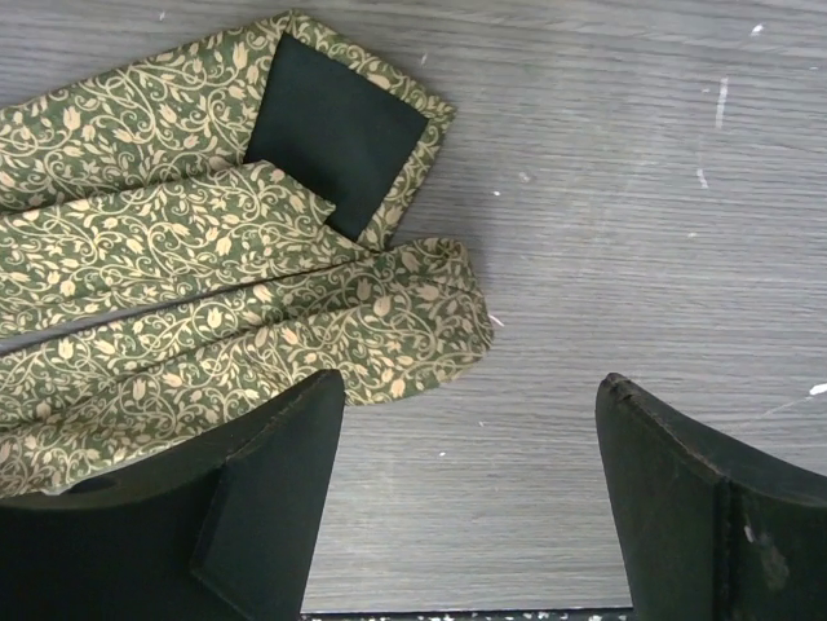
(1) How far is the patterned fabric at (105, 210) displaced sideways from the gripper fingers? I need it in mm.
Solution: 119 to the left
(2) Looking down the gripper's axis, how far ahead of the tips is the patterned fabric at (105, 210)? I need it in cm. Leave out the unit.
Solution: 6.2
